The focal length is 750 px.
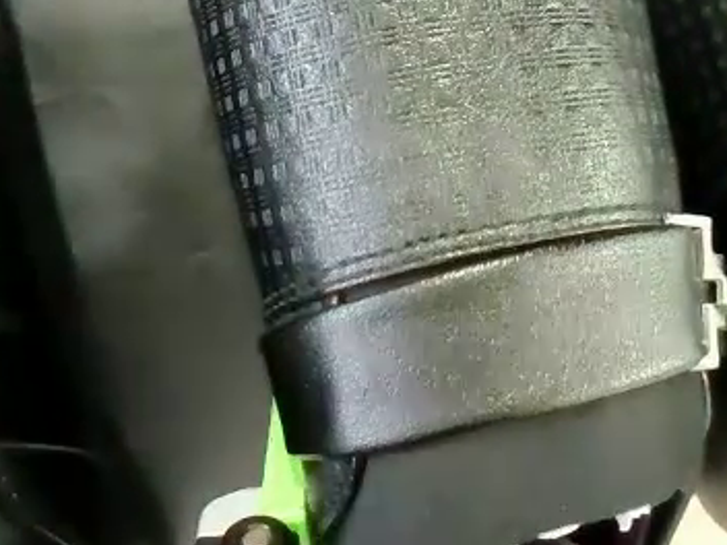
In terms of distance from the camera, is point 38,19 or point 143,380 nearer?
point 38,19

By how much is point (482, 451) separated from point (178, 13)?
0.13m

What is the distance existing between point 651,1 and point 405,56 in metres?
0.11

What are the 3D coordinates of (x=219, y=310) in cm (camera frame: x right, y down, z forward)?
(-3.8, 1.0, 19.7)

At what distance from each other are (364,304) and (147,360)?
0.412 ft

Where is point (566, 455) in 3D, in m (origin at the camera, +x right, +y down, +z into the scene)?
(0.025, 0.023, 0.090)

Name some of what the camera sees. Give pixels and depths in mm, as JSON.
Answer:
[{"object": "dress shoe", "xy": [447, 139], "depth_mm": 88}]

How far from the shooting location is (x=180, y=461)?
213 millimetres

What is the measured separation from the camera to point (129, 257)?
0.19m

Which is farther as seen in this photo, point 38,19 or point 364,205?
point 38,19

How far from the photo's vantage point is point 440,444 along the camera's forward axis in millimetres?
91

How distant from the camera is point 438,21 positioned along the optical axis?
0.09 m

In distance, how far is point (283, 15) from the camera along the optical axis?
0.297 ft

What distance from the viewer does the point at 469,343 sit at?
0.09 meters

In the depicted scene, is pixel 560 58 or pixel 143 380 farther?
pixel 143 380

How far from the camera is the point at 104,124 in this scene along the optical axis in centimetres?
17.3

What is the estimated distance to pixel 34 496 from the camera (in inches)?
4.82

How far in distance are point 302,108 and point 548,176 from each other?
0.103ft
